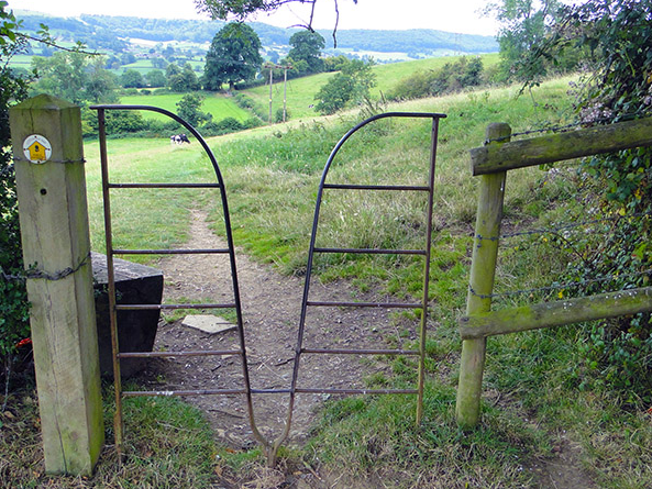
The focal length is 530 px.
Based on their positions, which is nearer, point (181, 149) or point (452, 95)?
point (452, 95)

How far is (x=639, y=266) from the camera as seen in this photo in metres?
3.32

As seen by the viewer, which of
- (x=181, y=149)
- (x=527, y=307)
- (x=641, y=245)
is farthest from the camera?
(x=181, y=149)

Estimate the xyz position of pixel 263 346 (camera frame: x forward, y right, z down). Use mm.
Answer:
(4652, -554, 900)

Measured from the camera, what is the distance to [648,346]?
3195 mm

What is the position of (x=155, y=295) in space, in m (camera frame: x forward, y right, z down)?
(3.79, -1.23, 0.37)

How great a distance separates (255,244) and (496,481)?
500cm

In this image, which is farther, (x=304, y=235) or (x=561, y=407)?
(x=304, y=235)

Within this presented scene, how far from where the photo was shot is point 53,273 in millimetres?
2474

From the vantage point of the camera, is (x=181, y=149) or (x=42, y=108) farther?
(x=181, y=149)

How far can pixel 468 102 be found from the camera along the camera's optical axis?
1400 centimetres

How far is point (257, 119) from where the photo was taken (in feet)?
132

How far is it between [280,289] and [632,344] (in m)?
3.49

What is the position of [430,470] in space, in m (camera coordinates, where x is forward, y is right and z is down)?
(2.83, 0.55, 1.20)

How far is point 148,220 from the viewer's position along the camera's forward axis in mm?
8602

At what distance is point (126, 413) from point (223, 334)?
1.72 metres

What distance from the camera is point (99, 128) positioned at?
8.35 ft

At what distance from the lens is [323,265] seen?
609 centimetres

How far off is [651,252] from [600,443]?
116cm

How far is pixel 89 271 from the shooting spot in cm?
269

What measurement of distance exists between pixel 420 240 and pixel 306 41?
39.5 meters

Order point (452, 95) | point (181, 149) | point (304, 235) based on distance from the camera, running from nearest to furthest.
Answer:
1. point (304, 235)
2. point (452, 95)
3. point (181, 149)

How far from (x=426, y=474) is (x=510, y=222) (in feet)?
13.5
